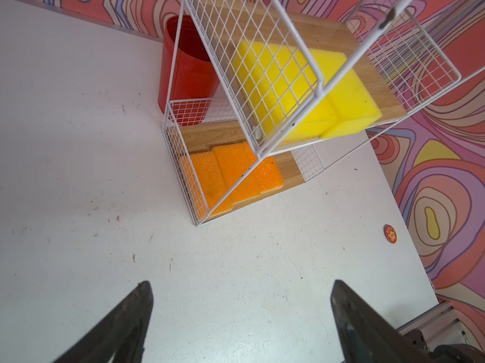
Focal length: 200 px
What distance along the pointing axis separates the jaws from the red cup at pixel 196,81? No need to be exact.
32 cm along the approach axis.

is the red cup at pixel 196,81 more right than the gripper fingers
no

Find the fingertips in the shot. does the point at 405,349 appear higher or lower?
The point at 405,349 is lower in the shot.

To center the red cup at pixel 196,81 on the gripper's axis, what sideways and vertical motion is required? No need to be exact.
You'd move 7 cm to the left and 7 cm up.

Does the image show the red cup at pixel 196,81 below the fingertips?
No.

